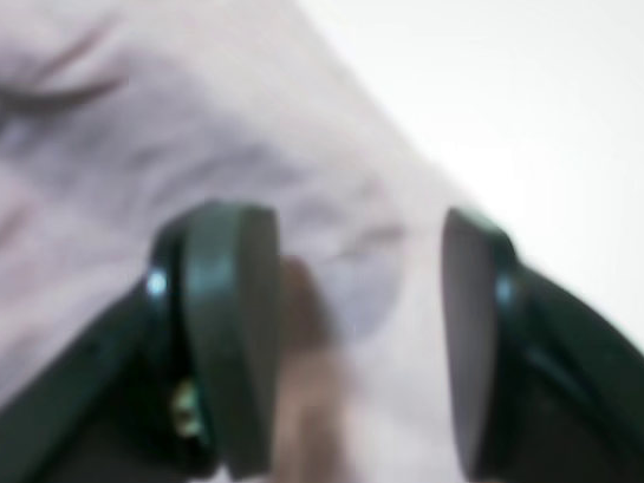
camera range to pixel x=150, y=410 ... 9 cm
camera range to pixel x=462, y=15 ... 16 cm
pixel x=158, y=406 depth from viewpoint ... 9 cm
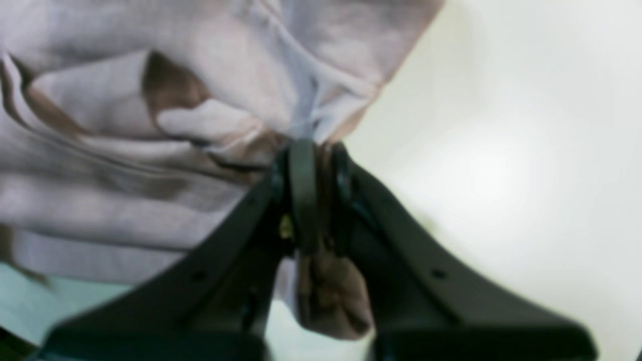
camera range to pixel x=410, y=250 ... 6 cm
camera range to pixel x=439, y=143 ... 12 cm
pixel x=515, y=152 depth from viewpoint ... 12 cm
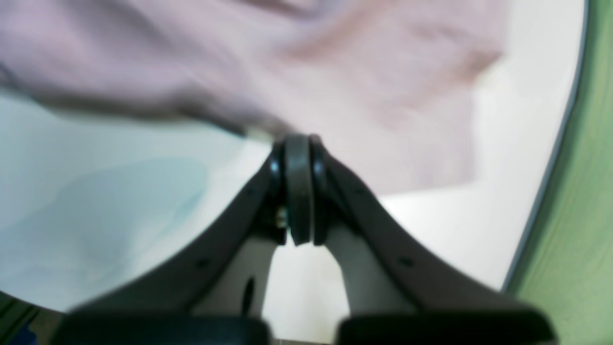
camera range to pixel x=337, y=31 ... 15 cm
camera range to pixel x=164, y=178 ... 14 cm
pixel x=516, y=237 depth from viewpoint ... 21 cm
